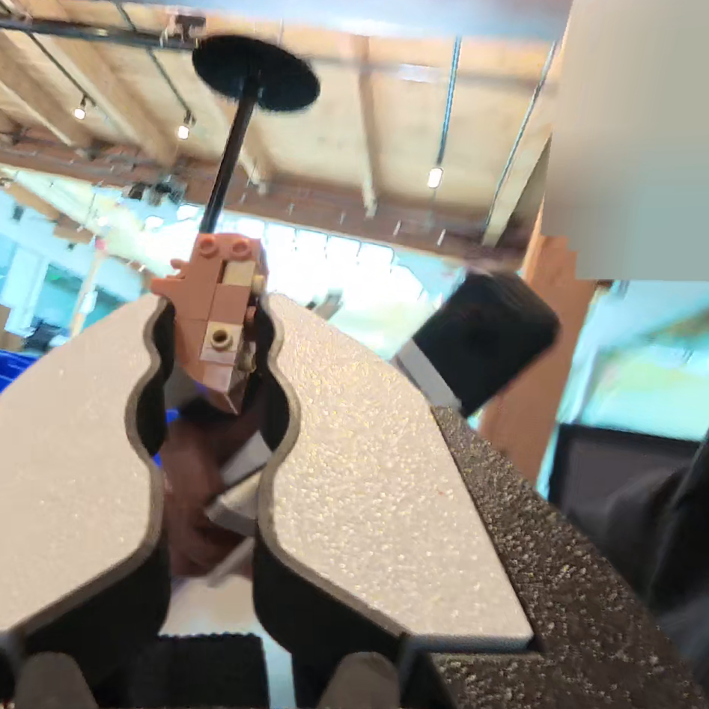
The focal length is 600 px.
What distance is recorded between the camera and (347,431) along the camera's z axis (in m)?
0.090

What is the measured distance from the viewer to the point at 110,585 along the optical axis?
6.2cm

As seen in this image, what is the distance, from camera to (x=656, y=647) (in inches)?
2.78

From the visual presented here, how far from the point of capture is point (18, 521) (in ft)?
0.217

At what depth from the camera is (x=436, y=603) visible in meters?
0.069

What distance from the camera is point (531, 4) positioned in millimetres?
2270

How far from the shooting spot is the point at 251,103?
1.822 meters

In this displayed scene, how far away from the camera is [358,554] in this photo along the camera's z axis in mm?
73

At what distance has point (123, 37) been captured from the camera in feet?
12.564
